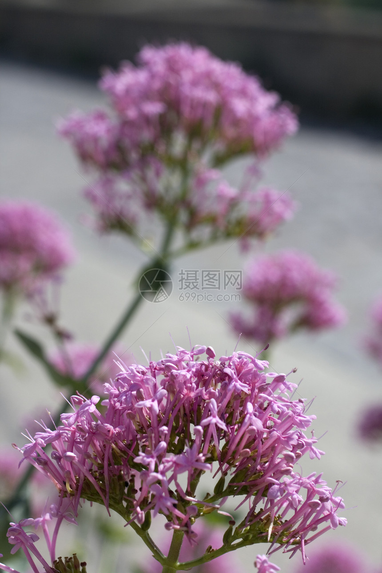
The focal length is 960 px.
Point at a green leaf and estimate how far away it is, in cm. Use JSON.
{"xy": [44, 360], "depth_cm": 29.4}
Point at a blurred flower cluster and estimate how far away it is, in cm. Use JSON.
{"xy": [181, 146], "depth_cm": 30.7}
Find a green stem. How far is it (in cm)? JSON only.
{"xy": [134, 302], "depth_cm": 29.5}
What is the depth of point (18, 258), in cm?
35.5
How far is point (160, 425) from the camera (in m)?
0.191
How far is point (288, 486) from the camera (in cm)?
18.8
